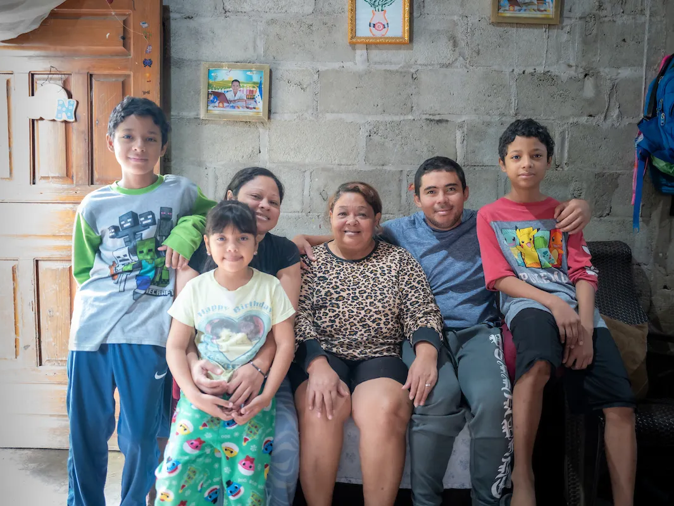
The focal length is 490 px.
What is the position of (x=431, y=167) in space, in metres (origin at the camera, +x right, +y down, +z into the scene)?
(0.38, -0.34, 1.96)

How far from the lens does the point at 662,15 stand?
7.58 ft

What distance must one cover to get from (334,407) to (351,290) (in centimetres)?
41

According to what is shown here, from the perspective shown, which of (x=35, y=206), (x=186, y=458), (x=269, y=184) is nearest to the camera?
(x=186, y=458)

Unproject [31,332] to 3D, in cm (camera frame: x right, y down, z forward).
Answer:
(-145, 38, 237)

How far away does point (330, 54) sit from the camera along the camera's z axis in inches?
92.4

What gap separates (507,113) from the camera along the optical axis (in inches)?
92.3

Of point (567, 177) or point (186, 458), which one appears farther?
point (567, 177)

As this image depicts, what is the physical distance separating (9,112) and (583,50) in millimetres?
2715

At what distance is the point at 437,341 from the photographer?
1655mm

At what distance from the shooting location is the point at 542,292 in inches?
66.4

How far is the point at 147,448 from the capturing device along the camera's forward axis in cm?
159

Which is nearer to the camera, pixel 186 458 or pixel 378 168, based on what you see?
pixel 186 458

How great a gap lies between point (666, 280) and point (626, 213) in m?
0.40

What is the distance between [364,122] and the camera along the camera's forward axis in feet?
7.76

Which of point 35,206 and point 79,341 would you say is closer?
point 79,341

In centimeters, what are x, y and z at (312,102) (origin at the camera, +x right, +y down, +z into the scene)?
(-12, -72, 237)

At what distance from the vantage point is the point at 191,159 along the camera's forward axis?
240 centimetres

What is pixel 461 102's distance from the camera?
2351mm

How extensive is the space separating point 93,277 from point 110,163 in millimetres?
871

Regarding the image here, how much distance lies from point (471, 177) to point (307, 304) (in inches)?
44.9

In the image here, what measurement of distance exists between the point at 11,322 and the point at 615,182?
2.99m

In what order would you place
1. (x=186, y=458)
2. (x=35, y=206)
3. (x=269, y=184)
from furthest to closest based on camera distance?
(x=35, y=206)
(x=269, y=184)
(x=186, y=458)
